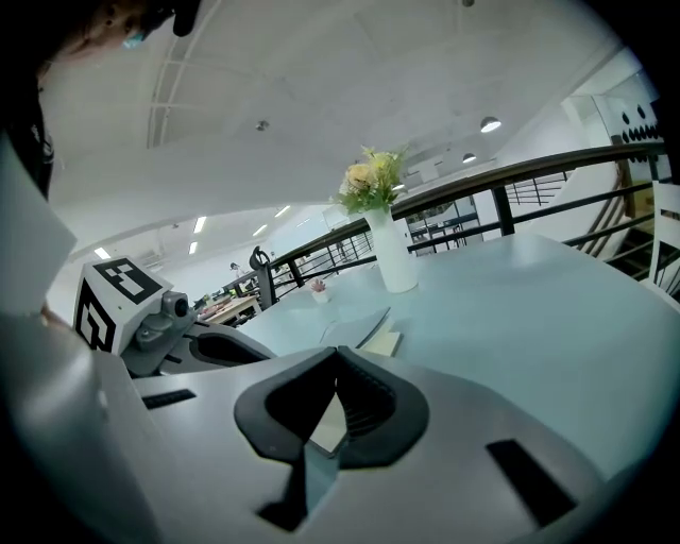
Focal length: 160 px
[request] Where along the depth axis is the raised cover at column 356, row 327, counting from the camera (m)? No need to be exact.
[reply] 0.33 m.
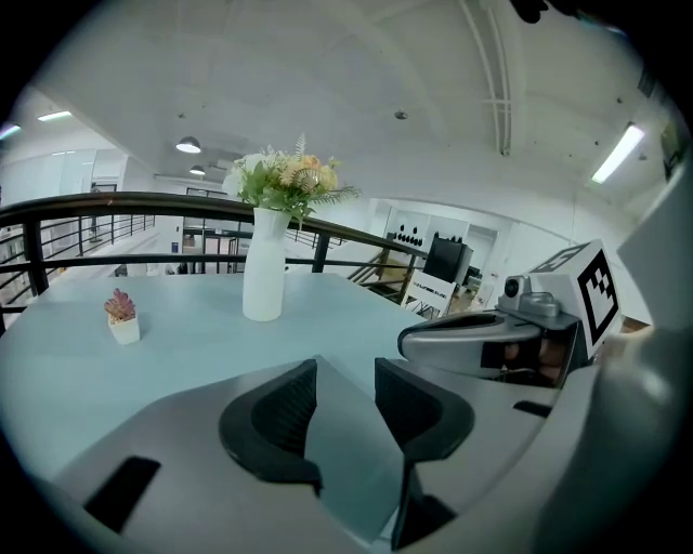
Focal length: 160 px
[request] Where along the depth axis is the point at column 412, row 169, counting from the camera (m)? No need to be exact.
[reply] 3.32 m.
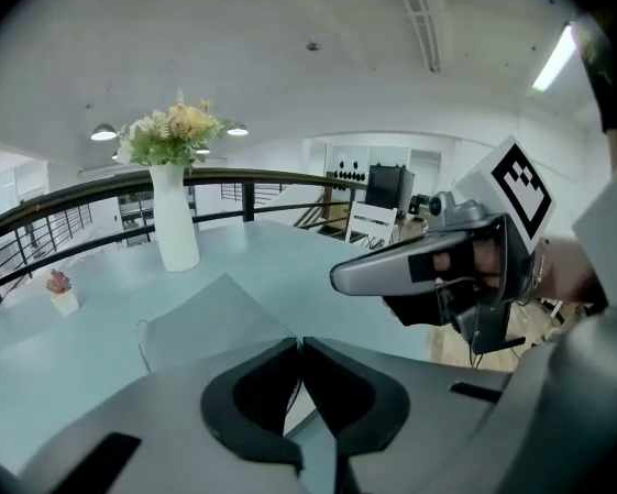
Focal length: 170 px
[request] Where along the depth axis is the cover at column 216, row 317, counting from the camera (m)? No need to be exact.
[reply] 0.22 m.
